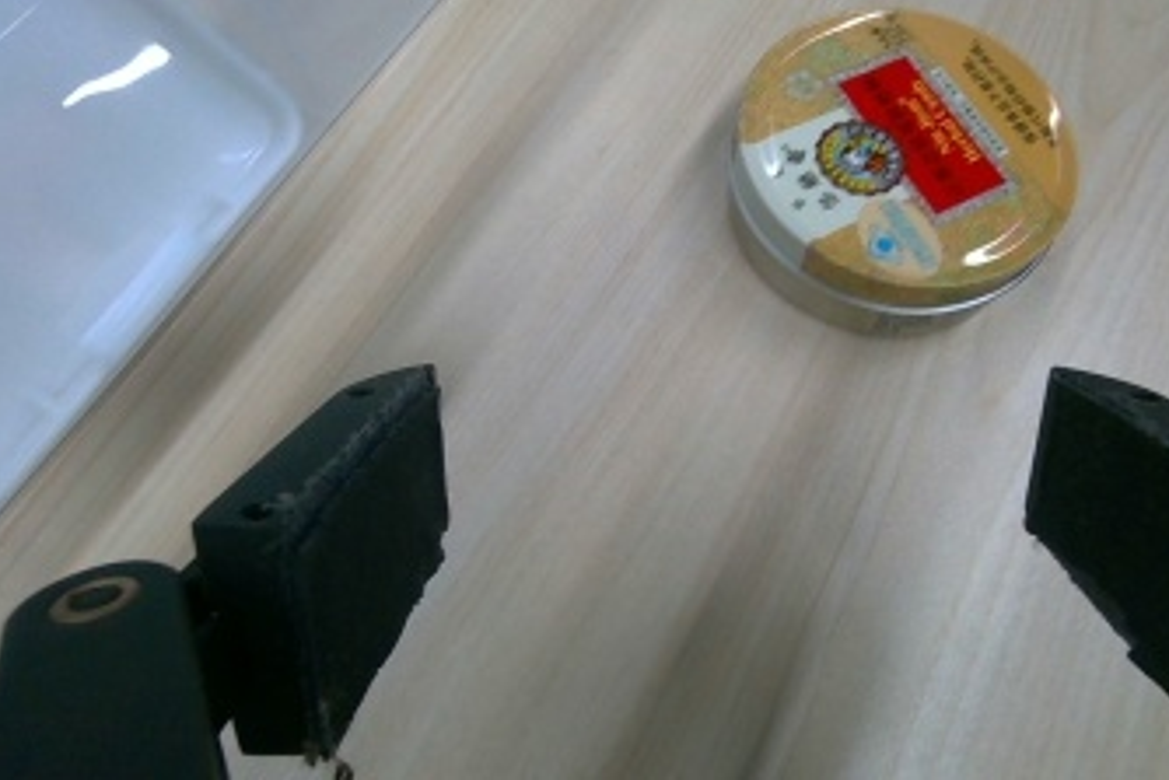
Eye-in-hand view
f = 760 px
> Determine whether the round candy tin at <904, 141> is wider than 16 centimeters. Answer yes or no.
No.
